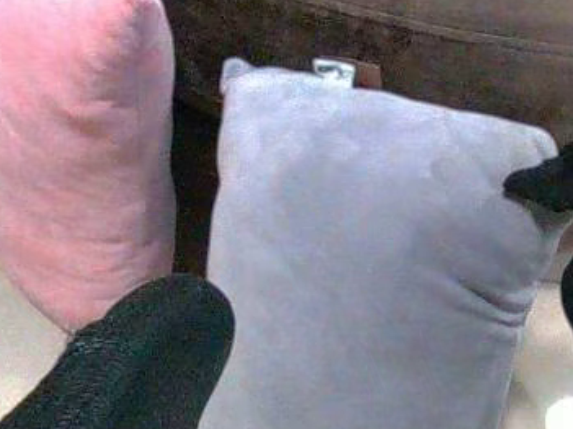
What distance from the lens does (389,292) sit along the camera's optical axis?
0.410 m

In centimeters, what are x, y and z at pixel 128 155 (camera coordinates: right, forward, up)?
(-11.0, 49.0, 4.0)

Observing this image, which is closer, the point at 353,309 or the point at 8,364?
the point at 353,309

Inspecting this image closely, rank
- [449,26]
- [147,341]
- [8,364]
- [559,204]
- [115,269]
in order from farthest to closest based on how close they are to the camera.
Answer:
[8,364]
[115,269]
[449,26]
[559,204]
[147,341]

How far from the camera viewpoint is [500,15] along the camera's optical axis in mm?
410

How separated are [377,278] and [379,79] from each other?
0.151m

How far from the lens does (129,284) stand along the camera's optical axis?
581 mm

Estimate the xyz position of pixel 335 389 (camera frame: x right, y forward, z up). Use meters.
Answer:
(0.033, 0.434, -0.116)

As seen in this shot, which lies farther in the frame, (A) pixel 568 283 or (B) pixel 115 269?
(B) pixel 115 269

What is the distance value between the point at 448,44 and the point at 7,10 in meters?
0.284

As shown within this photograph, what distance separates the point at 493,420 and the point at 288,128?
24.4 centimetres

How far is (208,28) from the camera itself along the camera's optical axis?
0.497 meters

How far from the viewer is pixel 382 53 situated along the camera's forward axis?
455 millimetres

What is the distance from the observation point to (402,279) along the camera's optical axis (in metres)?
0.406

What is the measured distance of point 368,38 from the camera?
450 millimetres

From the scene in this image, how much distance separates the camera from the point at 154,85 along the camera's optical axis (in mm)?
456

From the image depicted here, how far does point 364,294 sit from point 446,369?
0.246 ft

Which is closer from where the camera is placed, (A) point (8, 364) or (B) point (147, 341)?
(B) point (147, 341)

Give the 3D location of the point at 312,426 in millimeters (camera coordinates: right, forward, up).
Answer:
(18, 446, -145)

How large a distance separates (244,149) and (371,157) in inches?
3.58

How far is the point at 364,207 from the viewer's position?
0.406 m

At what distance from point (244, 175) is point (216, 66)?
12.2 centimetres

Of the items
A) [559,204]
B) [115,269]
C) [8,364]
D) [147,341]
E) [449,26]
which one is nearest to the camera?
[147,341]
